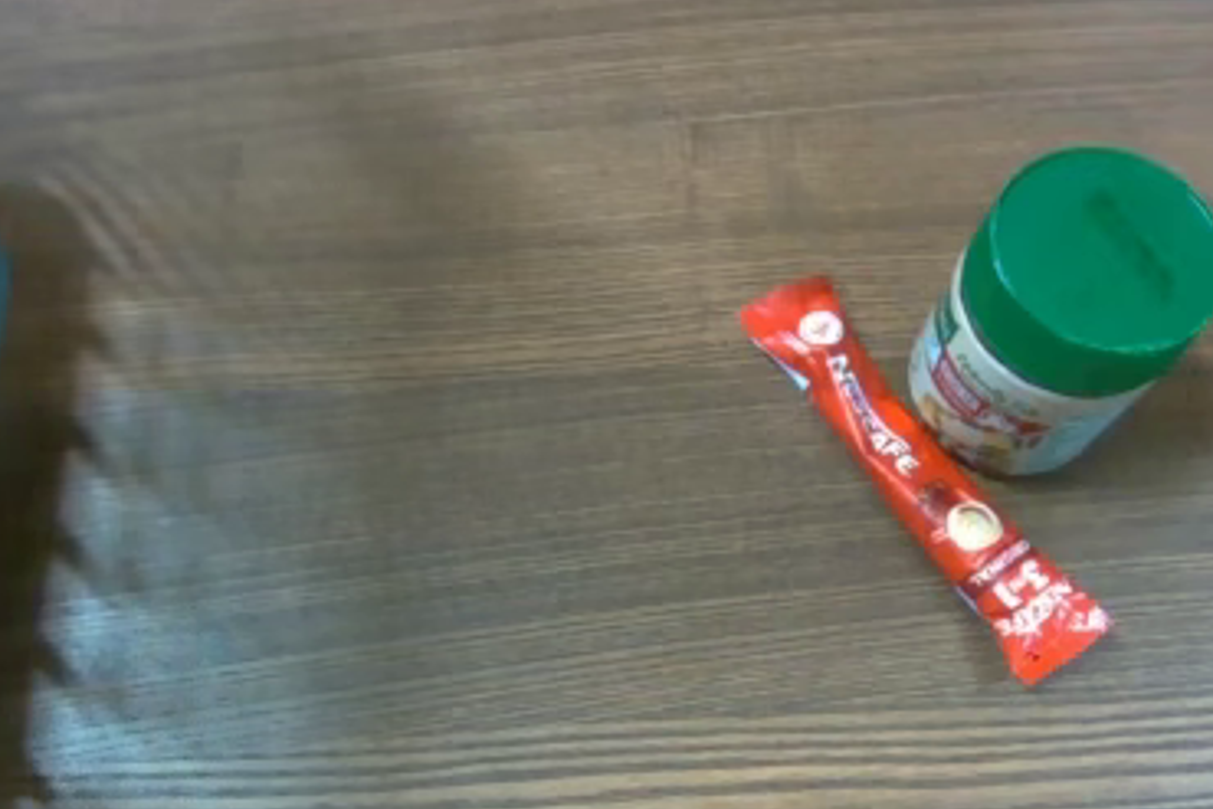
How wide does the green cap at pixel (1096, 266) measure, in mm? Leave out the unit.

63

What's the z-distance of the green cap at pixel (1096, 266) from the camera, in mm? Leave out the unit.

282

